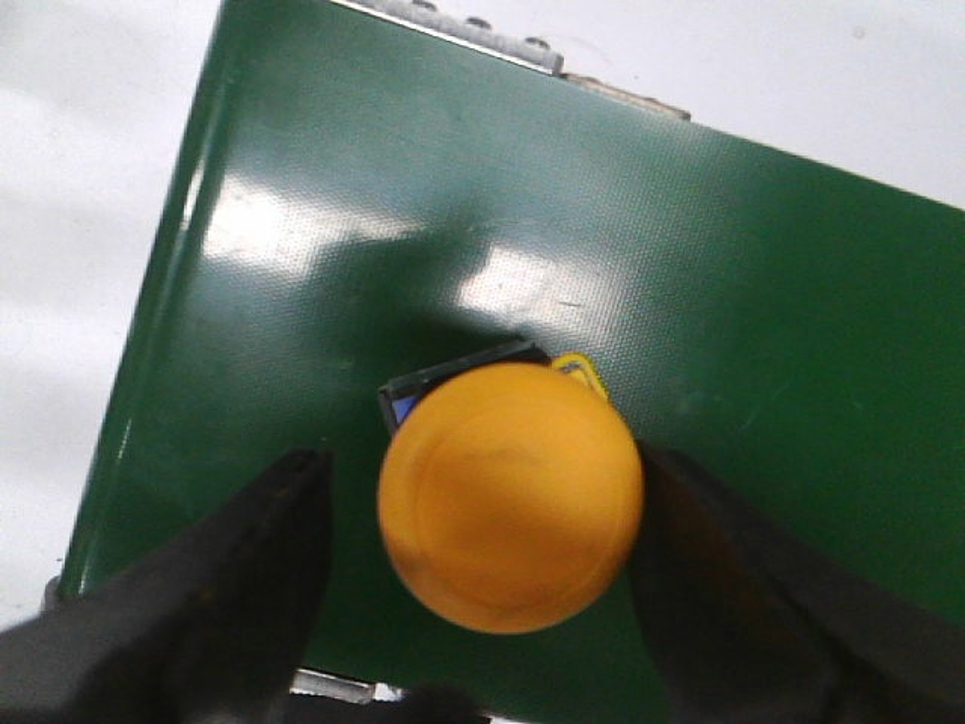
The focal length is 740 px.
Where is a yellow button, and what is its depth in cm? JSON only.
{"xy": [510, 486], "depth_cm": 10.8}
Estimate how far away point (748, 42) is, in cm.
24.6
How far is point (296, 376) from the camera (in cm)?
17.2
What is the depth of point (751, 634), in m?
0.083
